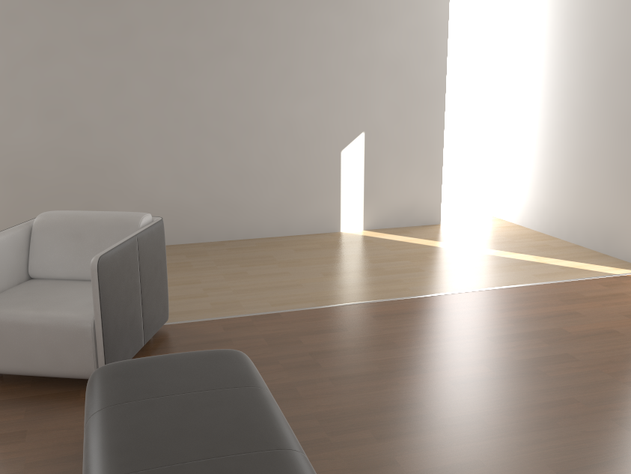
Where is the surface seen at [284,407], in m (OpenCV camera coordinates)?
(-0.14, 0.76, 2.95)

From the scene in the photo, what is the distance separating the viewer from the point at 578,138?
5710 mm

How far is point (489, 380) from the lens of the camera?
3.23 meters

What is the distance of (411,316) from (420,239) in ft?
6.67

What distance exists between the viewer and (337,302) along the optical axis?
4.33 m

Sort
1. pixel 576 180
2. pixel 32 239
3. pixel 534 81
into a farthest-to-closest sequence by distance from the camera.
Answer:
pixel 534 81
pixel 576 180
pixel 32 239

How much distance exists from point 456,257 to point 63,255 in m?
3.13

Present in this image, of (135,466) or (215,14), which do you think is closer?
(135,466)

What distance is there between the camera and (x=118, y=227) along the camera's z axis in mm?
3552

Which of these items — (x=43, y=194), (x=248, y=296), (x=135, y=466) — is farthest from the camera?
(x=43, y=194)

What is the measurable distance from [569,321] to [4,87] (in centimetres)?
446

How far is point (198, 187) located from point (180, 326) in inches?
84.1

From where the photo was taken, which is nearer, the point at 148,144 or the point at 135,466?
the point at 135,466

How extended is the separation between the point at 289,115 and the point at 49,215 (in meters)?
2.77

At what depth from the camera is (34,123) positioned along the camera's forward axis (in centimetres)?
528

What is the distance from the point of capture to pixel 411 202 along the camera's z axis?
21.3ft

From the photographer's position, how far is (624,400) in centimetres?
303

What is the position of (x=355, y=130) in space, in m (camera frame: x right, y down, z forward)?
(0.37, -0.98, 6.15)

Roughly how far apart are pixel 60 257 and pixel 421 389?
2025mm

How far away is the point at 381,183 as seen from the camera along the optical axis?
6.35 m

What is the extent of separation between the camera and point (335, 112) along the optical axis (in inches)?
238

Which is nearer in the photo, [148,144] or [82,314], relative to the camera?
[82,314]

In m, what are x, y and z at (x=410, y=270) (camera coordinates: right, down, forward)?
(0.72, 0.25, 5.05)
